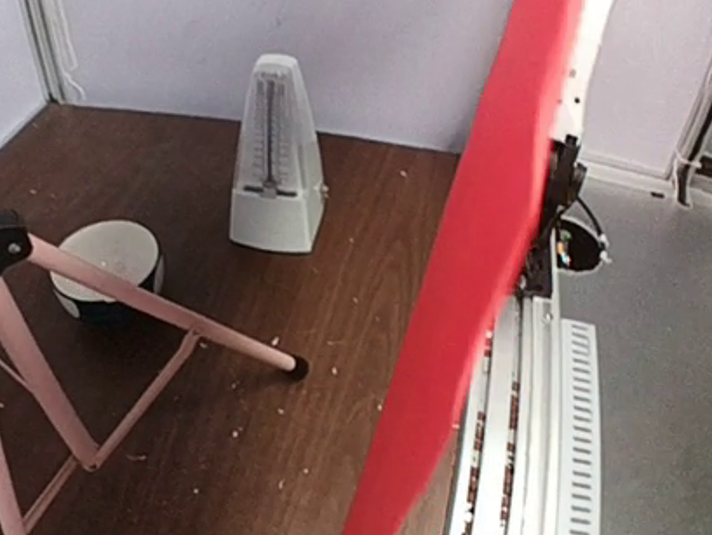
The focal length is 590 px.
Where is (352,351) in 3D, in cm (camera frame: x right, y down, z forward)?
(-0.3, 7.9, 54.9)

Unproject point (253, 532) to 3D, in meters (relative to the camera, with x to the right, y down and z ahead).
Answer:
(-0.077, 0.204, 0.416)

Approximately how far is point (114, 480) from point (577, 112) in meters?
0.534

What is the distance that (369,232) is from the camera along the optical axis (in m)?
0.666

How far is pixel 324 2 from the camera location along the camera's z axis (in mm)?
739

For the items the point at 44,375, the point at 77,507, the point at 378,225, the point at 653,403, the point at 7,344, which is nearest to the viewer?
the point at 7,344

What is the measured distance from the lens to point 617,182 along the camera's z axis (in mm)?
778

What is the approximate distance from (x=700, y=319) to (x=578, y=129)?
0.893ft

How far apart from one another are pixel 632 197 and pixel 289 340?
1.707ft

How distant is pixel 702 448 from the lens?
19.01 inches

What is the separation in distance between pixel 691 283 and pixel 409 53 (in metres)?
0.471

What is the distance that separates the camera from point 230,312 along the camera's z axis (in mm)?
571

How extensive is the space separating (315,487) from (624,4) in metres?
0.663

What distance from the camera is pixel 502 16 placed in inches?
27.53

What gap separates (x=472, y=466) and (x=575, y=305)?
0.227 meters

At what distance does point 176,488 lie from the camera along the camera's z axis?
0.435 meters

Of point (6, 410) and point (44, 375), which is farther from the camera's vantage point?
point (6, 410)

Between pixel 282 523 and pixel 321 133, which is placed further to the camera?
pixel 321 133

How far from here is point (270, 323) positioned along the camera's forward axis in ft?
1.855

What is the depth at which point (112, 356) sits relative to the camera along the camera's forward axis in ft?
1.709

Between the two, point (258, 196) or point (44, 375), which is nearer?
point (44, 375)

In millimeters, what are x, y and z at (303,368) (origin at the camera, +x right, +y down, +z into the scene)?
(-47, 92, 525)

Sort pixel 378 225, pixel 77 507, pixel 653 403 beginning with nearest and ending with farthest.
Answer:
1. pixel 77 507
2. pixel 653 403
3. pixel 378 225
